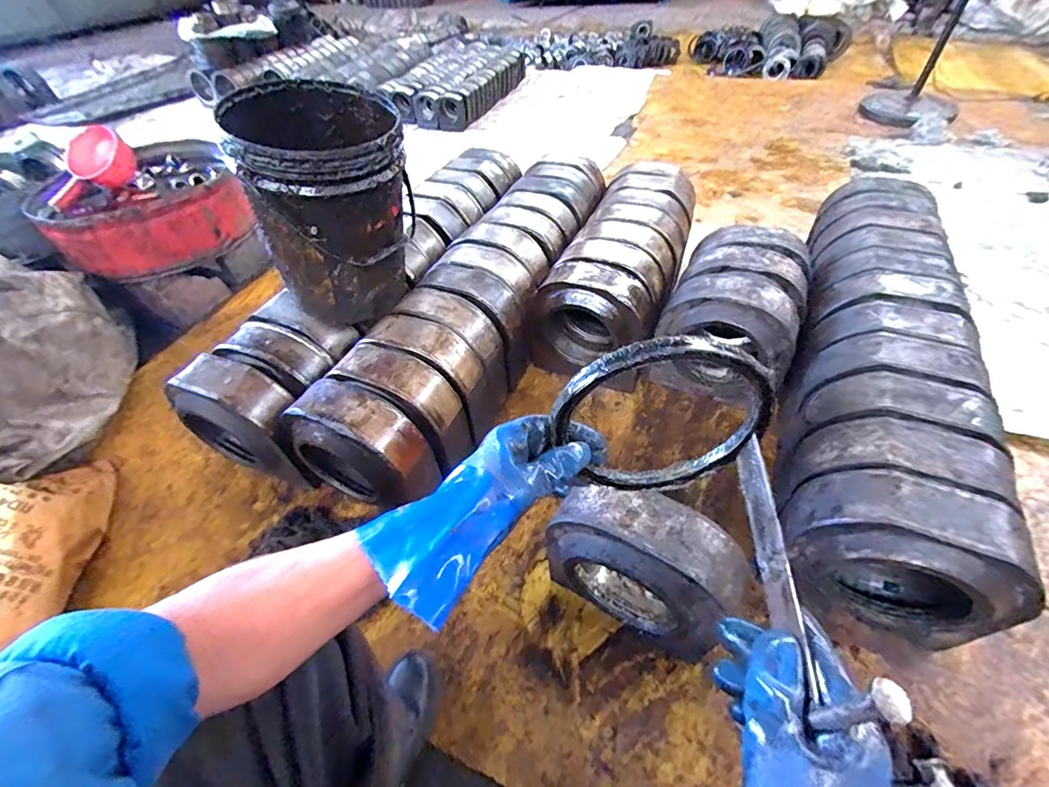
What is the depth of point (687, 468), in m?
0.402
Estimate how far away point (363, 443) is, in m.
0.832
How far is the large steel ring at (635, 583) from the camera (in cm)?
74.6
